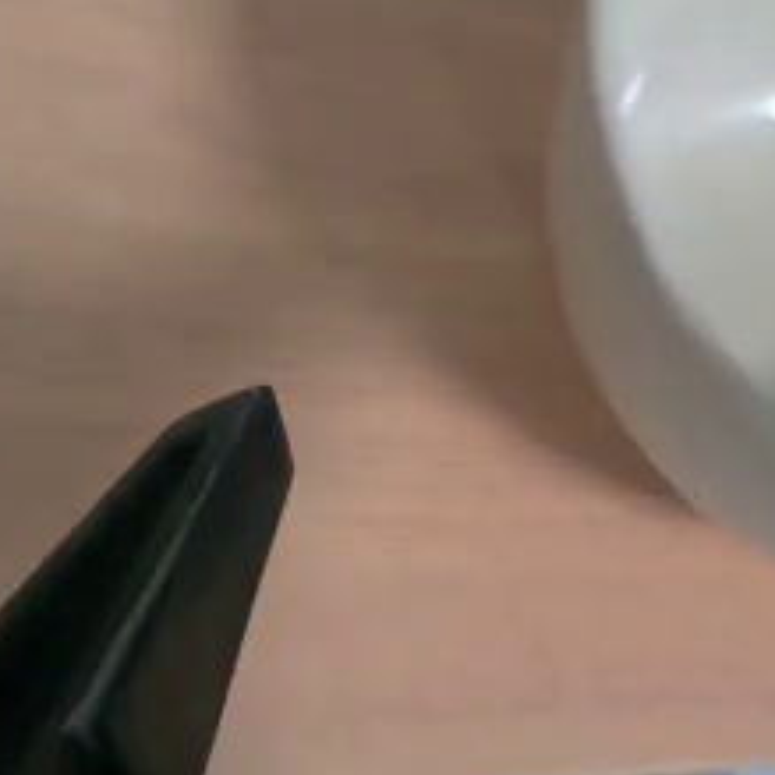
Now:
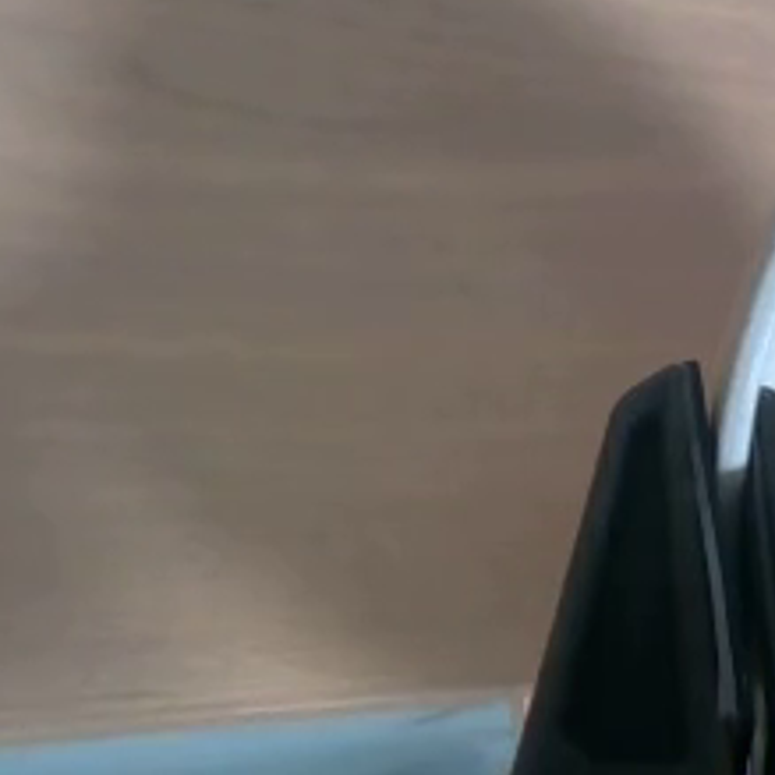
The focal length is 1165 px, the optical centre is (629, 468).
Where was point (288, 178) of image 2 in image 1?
[359, 255]
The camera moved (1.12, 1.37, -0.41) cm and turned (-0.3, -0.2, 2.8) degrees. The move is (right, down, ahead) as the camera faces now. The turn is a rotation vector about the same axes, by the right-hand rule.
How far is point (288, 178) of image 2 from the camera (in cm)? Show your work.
Same point in image 1: (359, 255)
Lens distortion: small
Corrected for the turn = (359, 255) rotated by (0.3, 0.2, -2.8) degrees = (353, 262)
Parallax in y = 262 − 178 = 84 px
Pixels from centre = 262 − 468 = -206 px
Depth = (focal length × move down − pixels from centre × move ahead) ÷ parallax = (1165 × 1.37 − (-206) × (-0.41)) ÷ 84 = (1596.05 − 84.46) ÷ 84 = 1511.59 ÷ 84 = 18.0 cm
